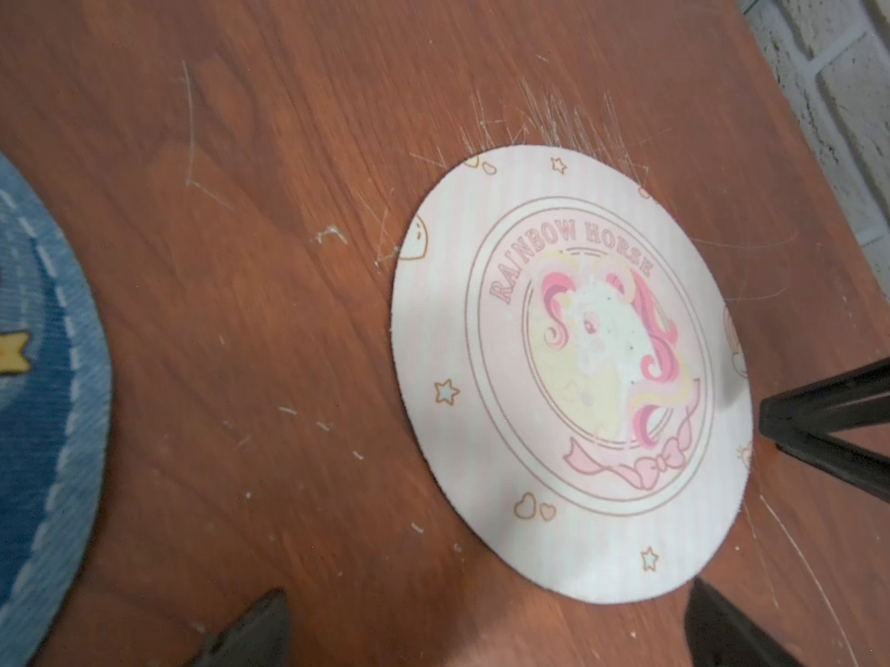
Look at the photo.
- Turning the photo upside down by flipping it top to bottom, on which side would the blue coaster at [18, 378] appear, left or right?
(A) right (B) left
- B
- Pushing the blue coaster at [18, 378] from its right side in the image, would it travel toward the middle or the edge of the photo?
(A) the middle (B) the edge
- B
